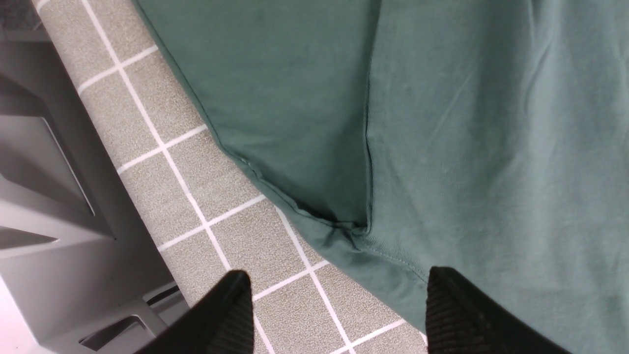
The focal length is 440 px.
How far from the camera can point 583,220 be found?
9.49 inches

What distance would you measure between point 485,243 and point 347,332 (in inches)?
3.56

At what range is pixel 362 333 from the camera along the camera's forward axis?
251 mm

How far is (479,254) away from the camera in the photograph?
23.9 cm

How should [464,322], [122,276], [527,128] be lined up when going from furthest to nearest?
[122,276], [527,128], [464,322]

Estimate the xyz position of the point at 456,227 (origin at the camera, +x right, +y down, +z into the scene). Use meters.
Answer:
(0.071, 0.023, 0.239)

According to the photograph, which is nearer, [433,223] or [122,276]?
[433,223]

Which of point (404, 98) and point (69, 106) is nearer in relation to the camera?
point (404, 98)

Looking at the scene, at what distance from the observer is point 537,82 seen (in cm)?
22.4

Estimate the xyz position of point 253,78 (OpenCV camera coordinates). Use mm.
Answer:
(-38, -57, 239)

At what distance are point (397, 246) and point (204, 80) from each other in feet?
0.438

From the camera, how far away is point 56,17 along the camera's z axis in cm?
24.2

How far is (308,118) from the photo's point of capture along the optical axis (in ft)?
0.786

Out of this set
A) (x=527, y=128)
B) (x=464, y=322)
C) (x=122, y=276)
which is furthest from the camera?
(x=122, y=276)

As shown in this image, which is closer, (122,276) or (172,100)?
(172,100)

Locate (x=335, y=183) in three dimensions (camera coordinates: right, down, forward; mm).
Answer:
(6, -1, 241)

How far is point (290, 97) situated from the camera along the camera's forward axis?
239mm

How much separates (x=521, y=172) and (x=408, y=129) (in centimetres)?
6.2

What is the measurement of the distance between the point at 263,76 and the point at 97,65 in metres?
0.091

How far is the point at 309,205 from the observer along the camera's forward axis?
0.241 m

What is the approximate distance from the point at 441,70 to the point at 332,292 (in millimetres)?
134

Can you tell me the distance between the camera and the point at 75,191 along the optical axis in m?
0.454

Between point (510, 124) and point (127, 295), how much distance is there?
410 mm
